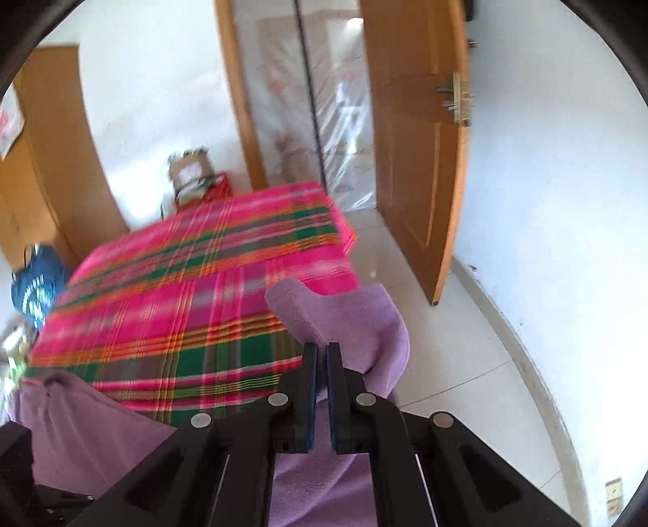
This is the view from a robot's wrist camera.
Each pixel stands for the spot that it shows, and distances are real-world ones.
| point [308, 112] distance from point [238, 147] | 22.1 inches |
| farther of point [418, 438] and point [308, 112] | point [308, 112] |
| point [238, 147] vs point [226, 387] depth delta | 39.0 inches |
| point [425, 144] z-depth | 32.9 inches |
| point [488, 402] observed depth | 28.6 inches |
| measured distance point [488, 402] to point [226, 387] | 38.6 inches |
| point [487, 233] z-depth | 36.6 inches |
